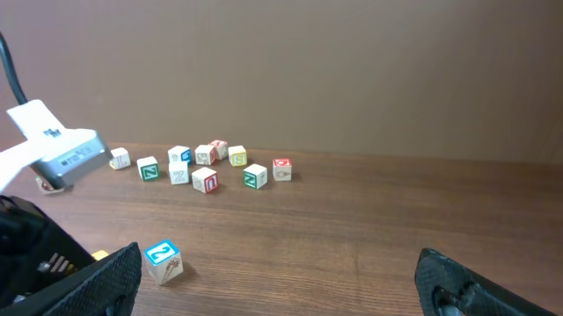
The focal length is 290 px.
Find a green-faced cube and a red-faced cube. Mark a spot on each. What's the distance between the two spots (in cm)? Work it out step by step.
Green-faced cube: at (255, 175), depth: about 47.8 cm
Red-faced cube: at (282, 162), depth: about 51.4 cm
Gap in the image plane: about 5.0 cm
Depth gap = 51.4 - 47.8 = 3.6 cm
Total distance = sqrt(gap in the image plane^2 + depth gap^2) = sqrt(5.0^2 + 3.6^2) = 6.2 cm
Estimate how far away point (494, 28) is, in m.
0.501
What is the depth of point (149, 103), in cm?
61.9
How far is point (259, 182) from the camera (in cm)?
48.5
